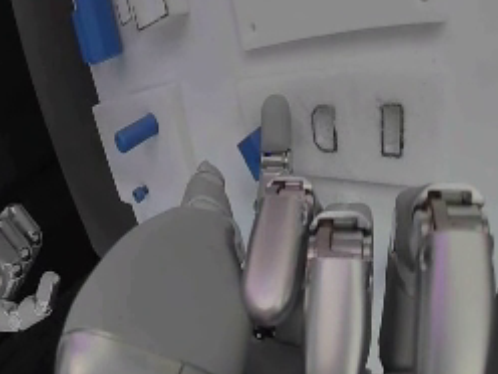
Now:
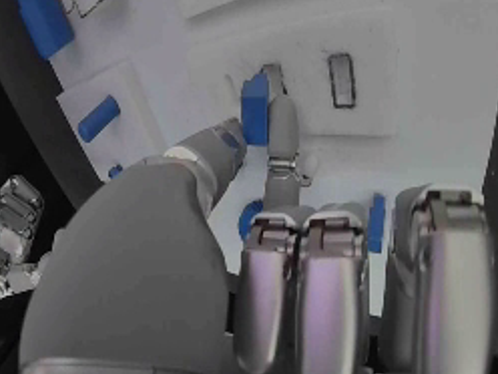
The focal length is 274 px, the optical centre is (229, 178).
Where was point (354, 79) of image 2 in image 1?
[403, 129]
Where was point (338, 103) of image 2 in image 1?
[385, 151]
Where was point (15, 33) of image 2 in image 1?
[59, 37]
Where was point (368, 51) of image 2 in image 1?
[420, 103]
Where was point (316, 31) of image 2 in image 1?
[372, 79]
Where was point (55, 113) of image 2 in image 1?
[86, 125]
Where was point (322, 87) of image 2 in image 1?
[372, 134]
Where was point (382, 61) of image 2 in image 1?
[430, 114]
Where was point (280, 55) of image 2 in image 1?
[334, 98]
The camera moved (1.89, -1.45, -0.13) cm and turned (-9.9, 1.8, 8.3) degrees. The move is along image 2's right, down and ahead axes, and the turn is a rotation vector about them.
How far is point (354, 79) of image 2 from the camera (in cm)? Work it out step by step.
Same point in image 1: (403, 129)
Lens distortion: too large to triangulate
Estimated depth ≈ 11.6 cm
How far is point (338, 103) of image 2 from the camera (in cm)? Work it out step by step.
Same point in image 1: (385, 151)
Lens distortion: too large to triangulate
Estimated depth ≈ 12.6 cm
